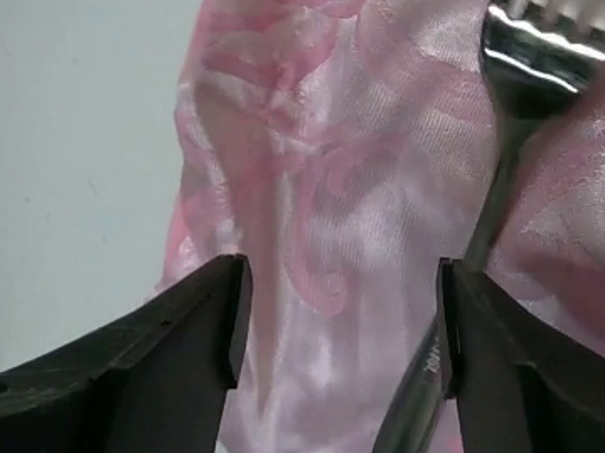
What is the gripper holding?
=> Nothing; its fingers are apart.
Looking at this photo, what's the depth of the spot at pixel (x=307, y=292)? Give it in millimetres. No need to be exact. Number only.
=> 208
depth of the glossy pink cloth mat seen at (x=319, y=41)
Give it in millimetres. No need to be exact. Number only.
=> 178
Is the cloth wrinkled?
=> Yes, it is.
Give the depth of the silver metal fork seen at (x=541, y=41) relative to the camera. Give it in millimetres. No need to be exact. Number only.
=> 130
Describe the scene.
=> A silver fork lies on a shiny, wrinkled pink cloth with a swirling pattern. The cloth rests on a plain whitish surface, which shows on the left. Two black gripper fingers reach in from the bottom of the view.
